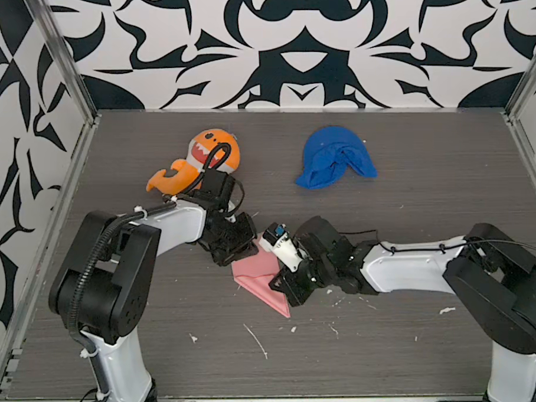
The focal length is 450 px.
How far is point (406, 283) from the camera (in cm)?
62.7
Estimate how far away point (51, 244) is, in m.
1.045
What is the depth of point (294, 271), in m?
0.830
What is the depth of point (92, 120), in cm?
125.7
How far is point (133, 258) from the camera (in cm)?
51.0
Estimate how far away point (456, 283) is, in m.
0.507
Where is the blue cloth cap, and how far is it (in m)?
(327, 153), 1.073 m
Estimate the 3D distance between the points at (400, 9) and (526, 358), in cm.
79.2
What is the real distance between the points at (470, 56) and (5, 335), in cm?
124.7
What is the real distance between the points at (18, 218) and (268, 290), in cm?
56.0
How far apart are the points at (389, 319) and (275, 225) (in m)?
0.293
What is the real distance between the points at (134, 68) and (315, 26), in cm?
48.7
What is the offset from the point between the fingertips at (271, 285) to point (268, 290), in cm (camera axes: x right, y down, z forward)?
-0.6, 0.7, -0.8
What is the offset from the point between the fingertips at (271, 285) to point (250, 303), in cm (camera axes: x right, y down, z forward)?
-4.1, 3.4, -1.0
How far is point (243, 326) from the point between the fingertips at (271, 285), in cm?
9.5
